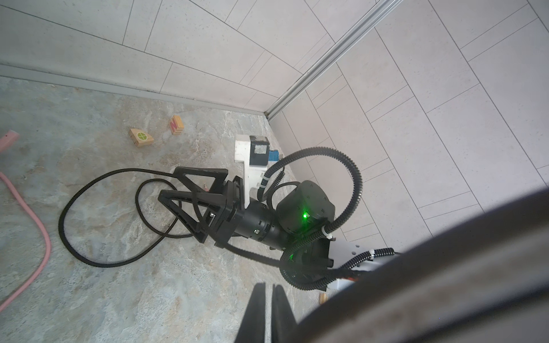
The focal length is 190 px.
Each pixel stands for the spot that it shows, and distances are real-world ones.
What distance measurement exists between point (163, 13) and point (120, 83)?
6.61 inches

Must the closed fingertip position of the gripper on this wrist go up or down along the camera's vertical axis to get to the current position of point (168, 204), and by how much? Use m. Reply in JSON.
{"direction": "up", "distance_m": 0.025}

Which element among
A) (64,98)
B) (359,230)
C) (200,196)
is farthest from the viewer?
(359,230)

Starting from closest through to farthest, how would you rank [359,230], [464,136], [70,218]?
[70,218] → [464,136] → [359,230]

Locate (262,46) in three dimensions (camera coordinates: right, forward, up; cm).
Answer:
(-0.8, 50.8, 33.8)

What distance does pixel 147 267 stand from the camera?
0.30 meters

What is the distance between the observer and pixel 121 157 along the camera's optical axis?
1.111ft

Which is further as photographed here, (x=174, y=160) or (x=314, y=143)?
(x=314, y=143)

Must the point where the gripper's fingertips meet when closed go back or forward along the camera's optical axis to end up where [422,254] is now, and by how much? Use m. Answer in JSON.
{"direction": "back", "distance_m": 0.050}

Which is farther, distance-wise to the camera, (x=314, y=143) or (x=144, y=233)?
(x=314, y=143)

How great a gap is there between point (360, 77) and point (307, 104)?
19.5cm

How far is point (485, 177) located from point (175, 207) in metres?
0.76

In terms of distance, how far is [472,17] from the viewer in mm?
482

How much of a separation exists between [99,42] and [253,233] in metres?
0.40

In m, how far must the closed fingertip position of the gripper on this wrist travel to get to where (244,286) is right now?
0.35

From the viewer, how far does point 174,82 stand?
47.9 cm

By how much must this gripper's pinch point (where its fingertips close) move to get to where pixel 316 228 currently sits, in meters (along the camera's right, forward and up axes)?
(0.070, 0.167, -0.008)

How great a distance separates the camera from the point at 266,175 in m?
0.27

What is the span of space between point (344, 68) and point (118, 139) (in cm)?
69.0

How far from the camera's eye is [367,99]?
63.9 cm

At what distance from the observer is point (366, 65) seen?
624 mm

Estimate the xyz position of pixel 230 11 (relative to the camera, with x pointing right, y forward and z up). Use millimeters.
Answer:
(-70, 391, 325)

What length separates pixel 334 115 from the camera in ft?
2.32

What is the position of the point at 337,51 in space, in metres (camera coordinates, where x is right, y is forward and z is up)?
(0.246, 0.649, 0.414)

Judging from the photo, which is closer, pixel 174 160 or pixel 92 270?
pixel 92 270

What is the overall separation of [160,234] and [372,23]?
2.572 feet

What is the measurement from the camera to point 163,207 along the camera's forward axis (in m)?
0.35
